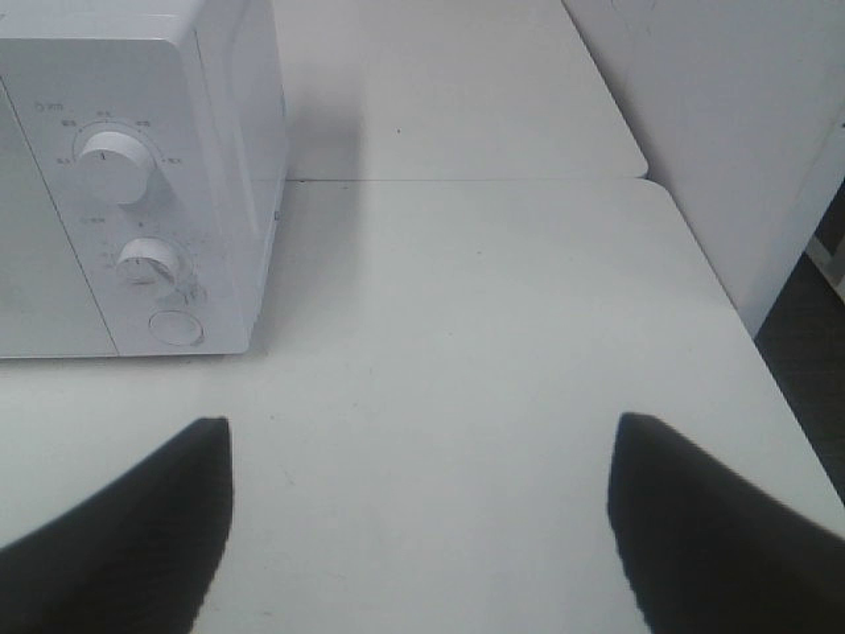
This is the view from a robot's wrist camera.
The gripper needs to line up with the round button @ (x=115, y=164); what side-to-side move does that take?
a) 158 mm right b) 158 mm left
b
Would a 140 mm advance of the TCP along its approach vector fall short of the round button @ (x=115, y=164)?
a) No b) Yes
b
